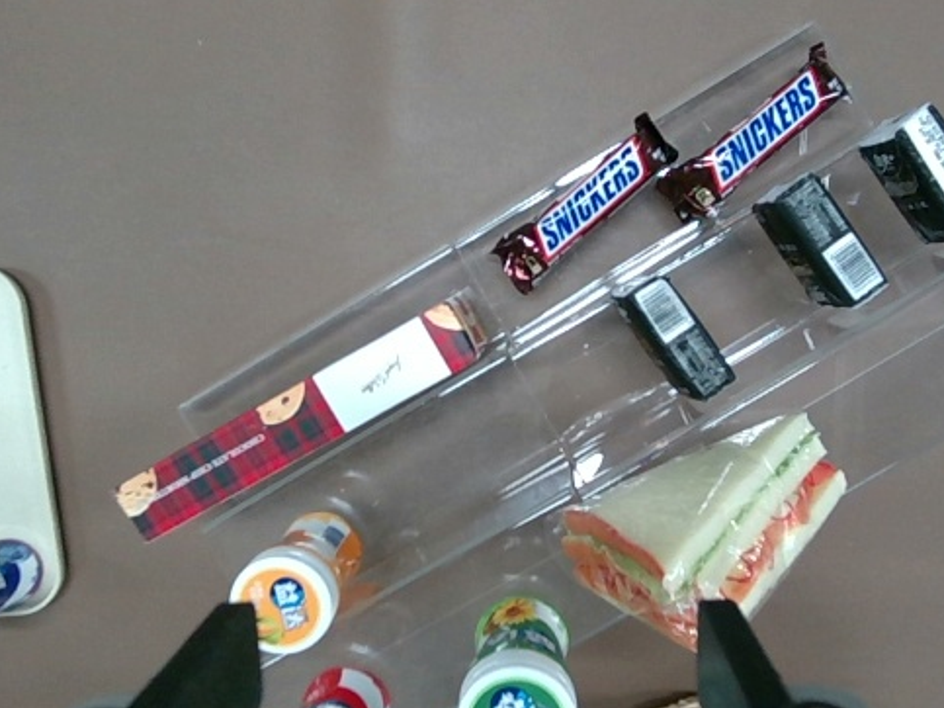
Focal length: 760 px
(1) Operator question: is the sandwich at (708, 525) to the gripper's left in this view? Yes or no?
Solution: No.
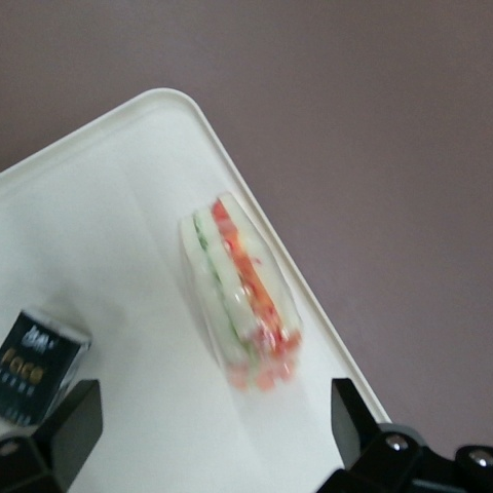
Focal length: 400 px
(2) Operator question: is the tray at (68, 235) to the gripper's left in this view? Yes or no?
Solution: Yes.
